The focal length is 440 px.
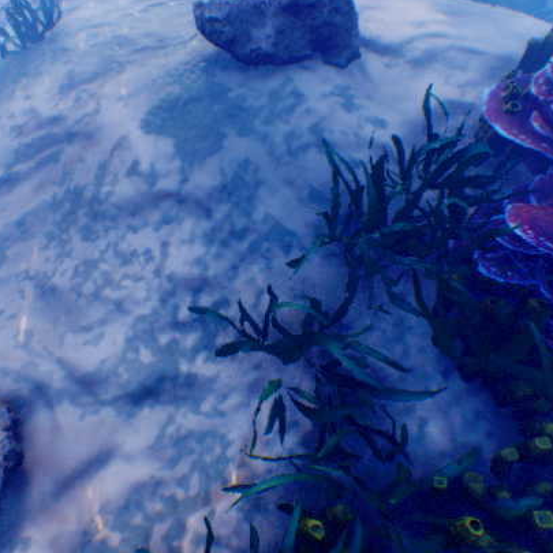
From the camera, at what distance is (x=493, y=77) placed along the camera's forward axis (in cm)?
602

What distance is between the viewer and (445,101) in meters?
5.68

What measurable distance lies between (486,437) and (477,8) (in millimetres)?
6786

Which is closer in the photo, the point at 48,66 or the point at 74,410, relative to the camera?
the point at 74,410

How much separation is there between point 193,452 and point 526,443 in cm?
263

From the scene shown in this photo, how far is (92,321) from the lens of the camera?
4.32 meters

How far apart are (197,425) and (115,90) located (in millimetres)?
4290

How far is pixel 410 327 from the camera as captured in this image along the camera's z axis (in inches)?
177

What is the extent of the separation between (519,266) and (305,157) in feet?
7.80

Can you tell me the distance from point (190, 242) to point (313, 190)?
1486mm

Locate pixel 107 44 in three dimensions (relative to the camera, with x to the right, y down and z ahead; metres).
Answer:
(-2.57, -3.51, 6.12)

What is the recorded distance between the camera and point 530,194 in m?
4.60

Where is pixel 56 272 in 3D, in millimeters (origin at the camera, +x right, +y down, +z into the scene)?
(-2413, -47, 4532)

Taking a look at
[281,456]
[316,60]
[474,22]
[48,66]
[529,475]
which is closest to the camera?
[281,456]

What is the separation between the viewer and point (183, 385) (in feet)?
13.4

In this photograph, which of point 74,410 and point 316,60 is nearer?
point 74,410

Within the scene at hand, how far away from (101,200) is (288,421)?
3.11 m

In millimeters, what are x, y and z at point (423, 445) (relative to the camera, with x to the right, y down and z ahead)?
(1215, 1419, 3982)

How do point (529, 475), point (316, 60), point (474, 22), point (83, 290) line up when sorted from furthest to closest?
point (474, 22) > point (316, 60) > point (83, 290) > point (529, 475)

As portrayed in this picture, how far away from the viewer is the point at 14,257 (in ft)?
15.3

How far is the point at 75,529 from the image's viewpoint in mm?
3456

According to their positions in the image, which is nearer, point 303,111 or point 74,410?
point 74,410

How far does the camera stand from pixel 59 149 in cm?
515
